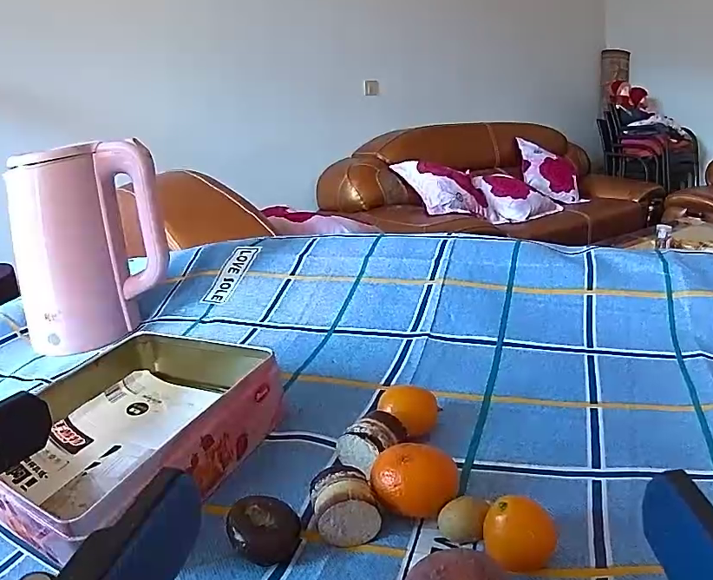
So which is further, the point at (326, 414) or the point at (444, 90)?
Answer: the point at (444, 90)
Depth ordering question: the point at (280, 324) in front of the point at (669, 143) relative to the camera?
Answer: yes
What depth would a depth sensor at the camera report for the point at (271, 124)?
Answer: approx. 261 centimeters
Camera distance of the point at (382, 114)?
Answer: approx. 297 centimeters
Camera distance of the point at (273, 194)?
Answer: approx. 271 centimeters
Distance between the point at (271, 124) and the point at (444, 90) please
Answer: approx. 119 centimeters
Estimate, in the real 3D scene, the distance from the point at (273, 194) to the point at (326, 414).
Answer: approx. 245 centimeters
